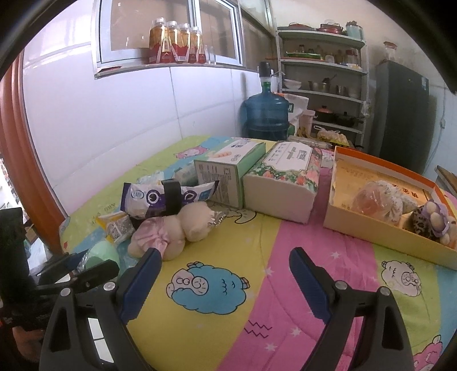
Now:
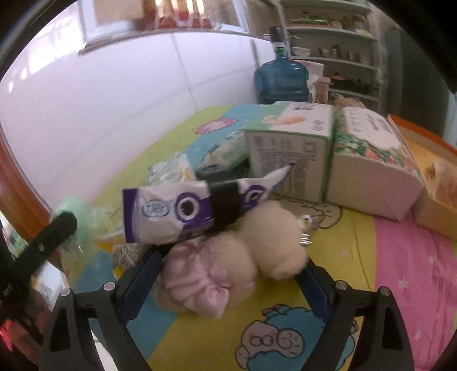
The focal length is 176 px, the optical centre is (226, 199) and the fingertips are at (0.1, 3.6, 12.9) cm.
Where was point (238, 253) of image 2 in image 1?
[174, 224]
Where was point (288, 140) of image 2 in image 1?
[215, 167]
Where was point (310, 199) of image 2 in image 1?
[233, 206]
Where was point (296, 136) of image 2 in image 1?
[220, 165]
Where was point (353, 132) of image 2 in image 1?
[266, 161]
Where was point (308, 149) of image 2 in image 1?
[226, 172]
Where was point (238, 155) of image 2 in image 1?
[192, 176]
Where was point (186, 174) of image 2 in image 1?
[158, 183]
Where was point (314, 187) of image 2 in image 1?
[234, 197]
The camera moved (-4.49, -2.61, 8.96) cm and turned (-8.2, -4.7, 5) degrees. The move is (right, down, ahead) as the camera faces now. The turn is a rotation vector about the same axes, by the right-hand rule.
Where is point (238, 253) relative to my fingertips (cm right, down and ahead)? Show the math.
Match in image 1: (174, 224)
Lens distortion: small
With the camera's turn undone = (174, 224) rotated by (8.2, 4.7, -5) degrees = (191, 202)
Disparity in y = 202 − 253 = -51 px
Pixels from centre = 202 − 199 = 3 px
Depth = (focal length × move down − pixels from centre × move ahead) ÷ disparity = (176 × (-2.61) − 3 × 8.96) ÷ (-51) = (-459.36 − 26.88) ÷ (-51) = -486.24 ÷ (-51) = 9.5 cm
Right of the camera = (x − centre x) × depth ÷ focal length = (238 − 226) × 9.5 ÷ 176 = 0.6 cm
Down from the camera = (y − centre y) × depth ÷ focal length = (253 − 199) × 9.5 ÷ 176 = 2.9 cm
From the fingertips = (right, down, depth) − fingertips = (0.6, 2.9, 9.5) − (0.1, 3.6, 12.9) = (0.5, -0.7, -3.4) cm
Between the fingers? maybe
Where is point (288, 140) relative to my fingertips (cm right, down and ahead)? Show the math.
Match in image 1: (215, 167)
Lens distortion: too large to triangulate
Depth by eye ≈ 11.4 cm
Right of the camera ≈ 4.4 cm
Down from the camera ≈ -4.2 cm
From the fingertips = (right, down, depth) − fingertips = (4.4, -4.2, 11.4) − (0.1, 3.6, 12.9) = (4.3, -7.8, -1.5) cm
Between the fingers? no
